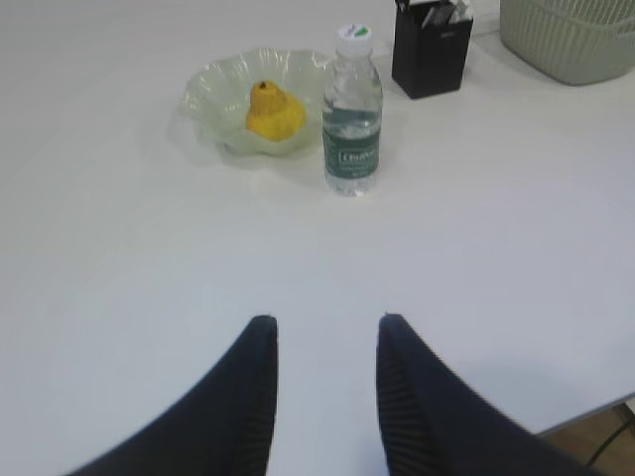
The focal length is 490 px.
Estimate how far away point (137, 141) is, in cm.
63.3
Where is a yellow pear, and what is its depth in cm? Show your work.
Position in the image: (276, 116)
Opposite edges: (250, 99), (297, 129)
Apparent size = √((297 − 250)² + (129 − 99)²) = 56 px
True size ≈ 6.6 cm
Distance = focal length × true size ÷ apparent size = 490 × 6.6 ÷ 56 = 57.8 cm
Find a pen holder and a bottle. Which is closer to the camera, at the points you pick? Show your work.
Pen holder: at (429, 54), depth ≈ 63.0 cm
Bottle: at (353, 96), depth ≈ 45.5 cm
Depths: 45.5 < 63.0
Closer: bottle
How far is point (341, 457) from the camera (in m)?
0.35
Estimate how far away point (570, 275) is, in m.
0.45
